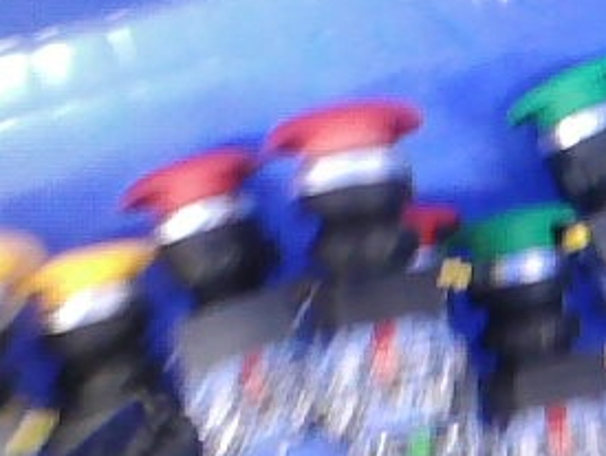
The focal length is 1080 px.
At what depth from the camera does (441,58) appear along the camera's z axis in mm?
319

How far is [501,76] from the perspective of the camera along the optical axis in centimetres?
31.7

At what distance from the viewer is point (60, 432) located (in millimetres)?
271

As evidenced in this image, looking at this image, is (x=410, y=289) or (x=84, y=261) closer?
(x=410, y=289)

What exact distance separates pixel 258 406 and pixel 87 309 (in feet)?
0.160

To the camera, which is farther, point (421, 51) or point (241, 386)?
point (421, 51)

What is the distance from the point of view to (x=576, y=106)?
0.938 feet

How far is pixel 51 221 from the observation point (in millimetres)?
308

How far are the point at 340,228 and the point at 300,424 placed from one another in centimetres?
5.4

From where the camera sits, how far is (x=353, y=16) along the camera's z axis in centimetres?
32.3

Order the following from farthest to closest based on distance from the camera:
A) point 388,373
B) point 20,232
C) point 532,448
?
point 20,232 → point 532,448 → point 388,373

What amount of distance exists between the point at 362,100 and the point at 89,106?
0.255ft

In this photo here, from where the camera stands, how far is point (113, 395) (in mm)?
274

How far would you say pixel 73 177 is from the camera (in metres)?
0.311

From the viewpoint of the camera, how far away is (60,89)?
31.7cm

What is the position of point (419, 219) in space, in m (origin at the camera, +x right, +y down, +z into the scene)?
(0.030, -0.002, 0.277)

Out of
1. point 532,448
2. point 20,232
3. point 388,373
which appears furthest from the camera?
point 20,232

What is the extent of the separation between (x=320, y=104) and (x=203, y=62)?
36 mm

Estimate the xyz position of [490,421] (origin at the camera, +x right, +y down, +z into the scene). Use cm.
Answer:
(4.8, 5.0, 27.5)

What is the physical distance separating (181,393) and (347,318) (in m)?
0.054

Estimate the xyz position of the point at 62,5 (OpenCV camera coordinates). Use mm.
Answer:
(-69, -64, 323)

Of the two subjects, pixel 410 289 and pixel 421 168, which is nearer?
pixel 410 289
